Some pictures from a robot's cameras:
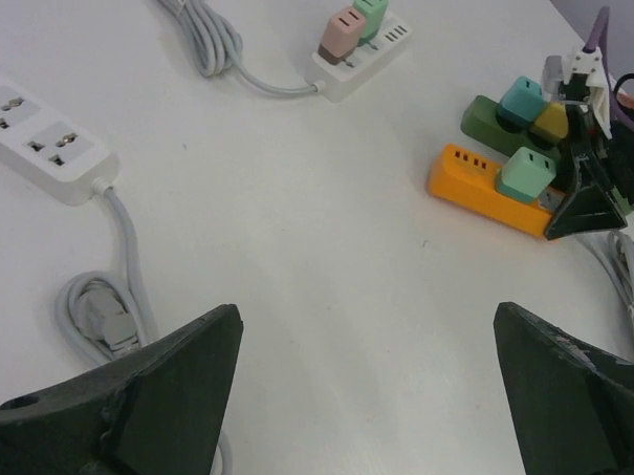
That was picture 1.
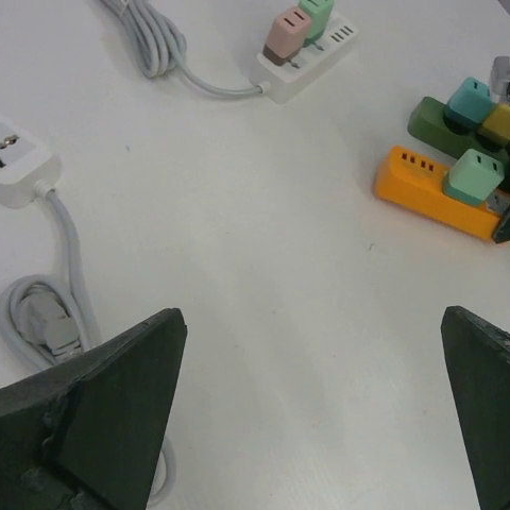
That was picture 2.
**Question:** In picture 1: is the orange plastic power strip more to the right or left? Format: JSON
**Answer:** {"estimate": "right"}

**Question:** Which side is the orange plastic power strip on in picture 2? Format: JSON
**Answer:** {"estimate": "right"}

